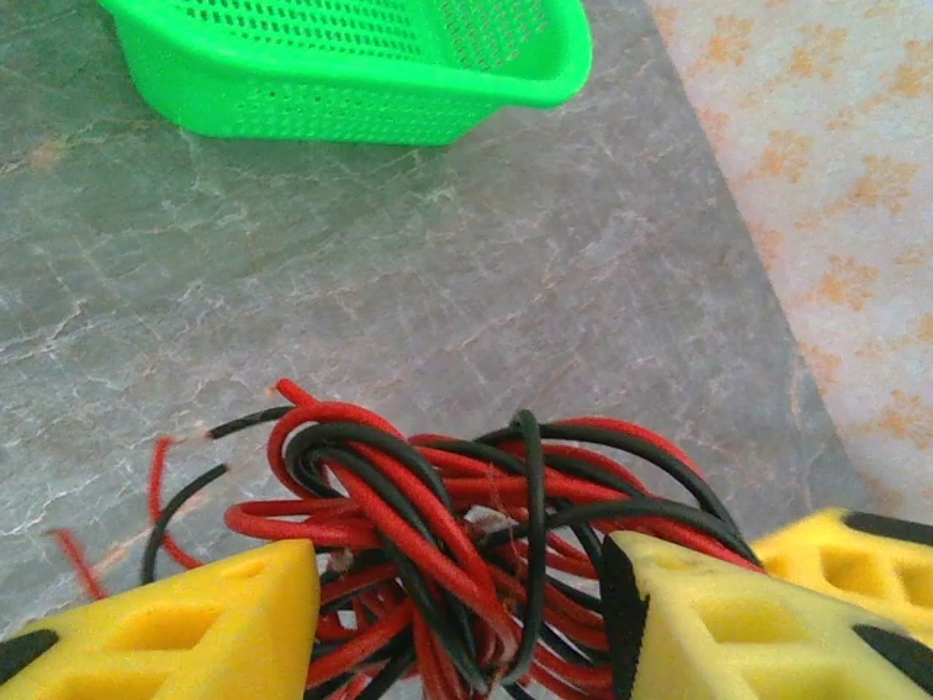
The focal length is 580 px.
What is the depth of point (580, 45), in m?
0.326
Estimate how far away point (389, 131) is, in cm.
32.8
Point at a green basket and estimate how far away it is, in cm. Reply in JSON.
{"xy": [387, 72], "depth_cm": 23.9}
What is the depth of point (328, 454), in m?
0.101
